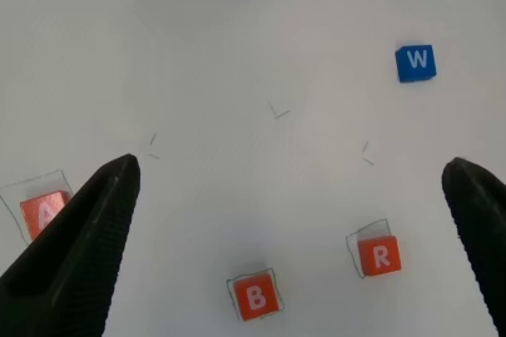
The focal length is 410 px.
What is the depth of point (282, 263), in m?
0.339
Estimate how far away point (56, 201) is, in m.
0.297
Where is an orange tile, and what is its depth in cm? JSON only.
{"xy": [380, 254], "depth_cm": 34.0}
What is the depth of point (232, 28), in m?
0.348
